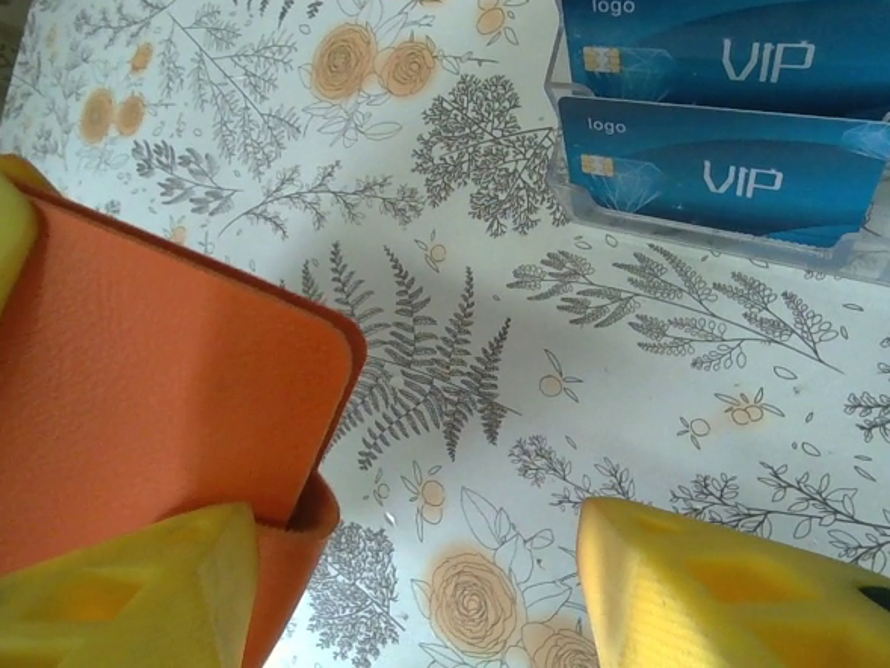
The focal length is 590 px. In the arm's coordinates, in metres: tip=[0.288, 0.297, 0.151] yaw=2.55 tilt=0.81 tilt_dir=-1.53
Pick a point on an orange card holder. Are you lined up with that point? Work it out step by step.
Orange card holder: pixel (153, 384)
Going straight down, the gripper lands at: (619, 463)
Offset right in the picture ≈ -0.036 m
Offset up in the picture ≈ 0.024 m
Picture right, in the arm's axes = (cos(yaw), sin(yaw)) = (cos(2.55), sin(2.55)) = (-0.830, 0.558)
Picture up, in the arm's axes = (-sin(yaw), cos(yaw)) = (-0.558, -0.830)
Move = offset right * picture right + offset up * picture up = -0.036 * (-0.830, 0.558) + 0.024 * (-0.558, -0.830) = (0.016, -0.040) m
New position = tip + move = (0.288, 0.297) + (0.016, -0.040) = (0.304, 0.257) m
Length of the move = sqrt(0.016^2 + (-0.040)^2) = 0.043 m
Lined up (within 0.02 m)? 0.043 >= 0.02, so no
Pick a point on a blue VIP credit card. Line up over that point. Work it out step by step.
Blue VIP credit card: pixel (791, 177)
Going straight down, the gripper lands at: (619, 463)
Offset right in the picture ≈ 0.061 m
Offset up in the picture ≈ 0.080 m
Picture right, in the arm's axes = (cos(yaw), sin(yaw)) = (cos(2.55), sin(2.55)) = (-0.830, 0.558)
Picture up, in the arm's axes = (-sin(yaw), cos(yaw)) = (-0.558, -0.830)
Move = offset right * picture right + offset up * picture up = 0.061 * (-0.830, 0.558) + 0.080 * (-0.558, -0.830) = (-0.095, -0.032) m
New position = tip + move = (0.288, 0.297) + (-0.095, -0.032) = (0.193, 0.265) m
Length of the move = sqrt((-0.095)^2 + (-0.032)^2) = 0.100 m
Lined up already (within 0.02 m)? 0.100 >= 0.02, so no
